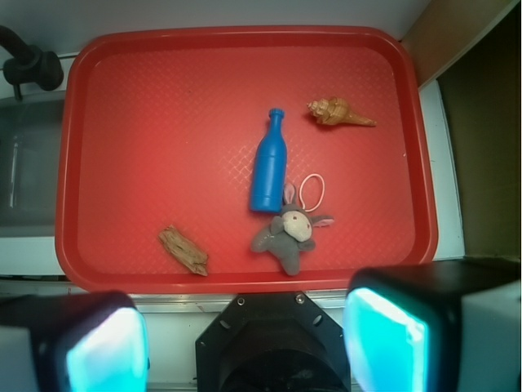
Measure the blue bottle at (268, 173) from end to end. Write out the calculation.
Real span ≈ 10.9 cm
Edges: (264, 212), (277, 109)
Apparent span = √((277 − 264)² + (212 − 109)²) = 104 px
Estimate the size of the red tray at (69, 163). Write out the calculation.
Real span ≈ 40.1 cm
Edges: (60, 164), (428, 155)
Apparent span = √((428 − 60)² + (164 − 155)²) = 368 px
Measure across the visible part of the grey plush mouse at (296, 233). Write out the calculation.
Real span ≈ 5.0 cm
Edges: (273, 218), (315, 246)
Apparent span = √((315 − 273)² + (246 − 218)²) = 50 px
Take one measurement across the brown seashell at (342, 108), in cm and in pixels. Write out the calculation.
Real span ≈ 2.5 cm
Edges: (342, 99), (342, 123)
Apparent span = 123 − 99 = 24 px
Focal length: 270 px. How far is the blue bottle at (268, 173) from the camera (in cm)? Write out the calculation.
Distance = focal length × real span / apparent span = 270 × 10.9 / 104 = 28.3 cm
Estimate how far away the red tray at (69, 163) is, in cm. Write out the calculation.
Distance = focal length × real span / apparent span = 270 × 40.1 / 368 = 29.4 cm
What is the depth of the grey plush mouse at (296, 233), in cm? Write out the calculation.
Distance = focal length × real span / apparent span = 270 × 5.0 / 50 = 27.0 cm
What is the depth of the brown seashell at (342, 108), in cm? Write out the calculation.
Distance = focal length × real span / apparent span = 270 × 2.5 / 24 = 28.1 cm
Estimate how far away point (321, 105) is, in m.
0.281
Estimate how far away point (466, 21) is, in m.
0.225
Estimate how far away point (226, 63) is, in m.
0.309
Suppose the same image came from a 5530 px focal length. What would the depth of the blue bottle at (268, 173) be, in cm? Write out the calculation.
Distance = focal length × real span / apparent span = 5530 × 10.9 / 104 = 579.6 cm
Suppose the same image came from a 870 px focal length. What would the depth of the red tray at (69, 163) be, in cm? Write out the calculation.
Distance = focal length × real span / apparent span = 870 × 40.1 / 368 = 94.8 cm
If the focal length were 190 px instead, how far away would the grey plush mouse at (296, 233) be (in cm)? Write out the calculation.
Distance = focal length × real span / apparent span = 190 × 5.0 / 50 = 19.0 cm
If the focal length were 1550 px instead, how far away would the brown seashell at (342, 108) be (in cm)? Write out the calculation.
Distance = focal length × real span / apparent span = 1550 × 2.5 / 24 = 161.5 cm
